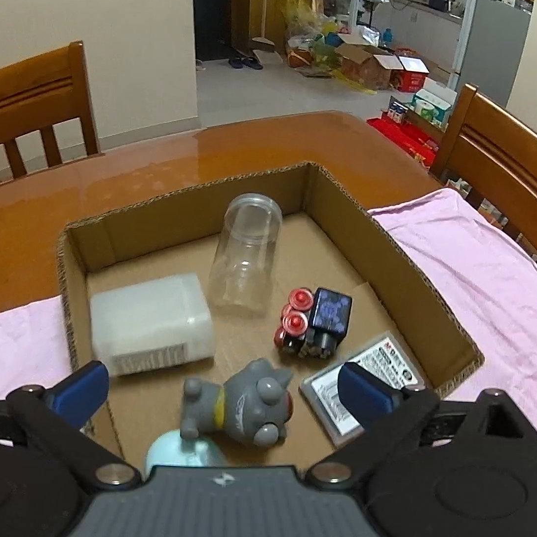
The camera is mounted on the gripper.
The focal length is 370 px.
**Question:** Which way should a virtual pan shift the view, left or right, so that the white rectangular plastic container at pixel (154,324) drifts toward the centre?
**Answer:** left

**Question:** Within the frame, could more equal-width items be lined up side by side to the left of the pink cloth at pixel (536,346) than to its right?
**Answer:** yes

